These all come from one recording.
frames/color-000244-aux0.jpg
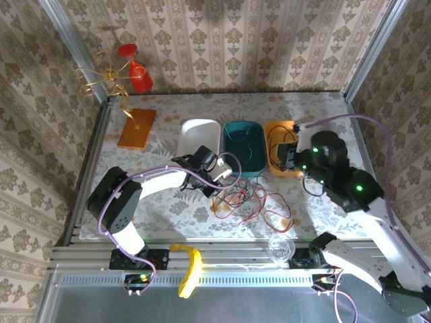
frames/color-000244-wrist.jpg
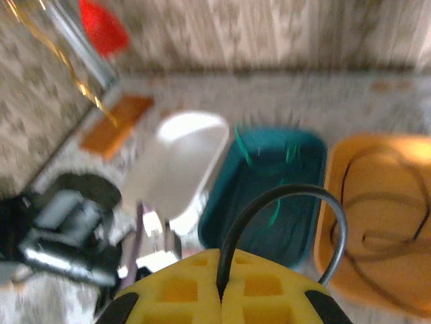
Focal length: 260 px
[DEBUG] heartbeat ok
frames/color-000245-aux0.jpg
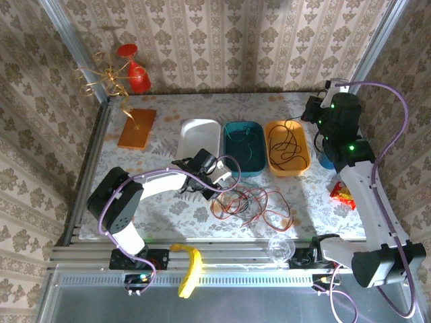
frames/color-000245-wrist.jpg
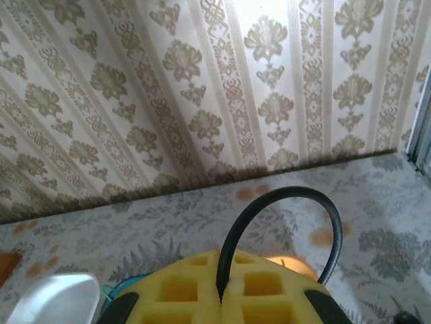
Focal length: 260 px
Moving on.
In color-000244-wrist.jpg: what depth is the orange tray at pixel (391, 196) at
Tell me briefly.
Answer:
Around 15.8 inches.
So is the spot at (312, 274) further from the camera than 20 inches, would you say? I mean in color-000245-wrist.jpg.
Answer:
No.
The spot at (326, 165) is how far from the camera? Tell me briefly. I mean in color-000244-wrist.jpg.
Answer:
I'd estimate 15.6 inches.
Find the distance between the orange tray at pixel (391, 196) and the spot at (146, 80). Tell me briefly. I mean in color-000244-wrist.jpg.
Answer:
Around 28.3 inches, point to point.
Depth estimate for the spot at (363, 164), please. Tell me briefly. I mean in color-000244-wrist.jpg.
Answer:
I'd say 17.1 inches.
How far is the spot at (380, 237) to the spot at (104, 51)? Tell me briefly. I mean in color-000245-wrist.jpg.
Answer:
Straight line: 21.8 inches.
